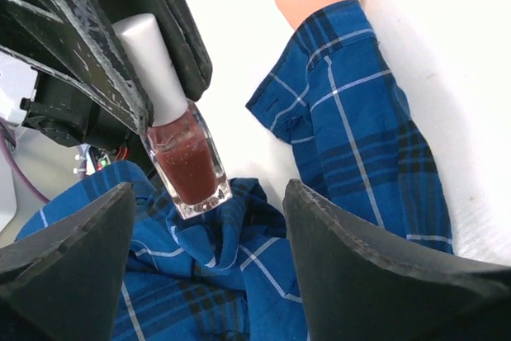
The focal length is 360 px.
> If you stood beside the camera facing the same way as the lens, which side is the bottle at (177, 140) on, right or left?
left
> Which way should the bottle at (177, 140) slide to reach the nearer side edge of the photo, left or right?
left
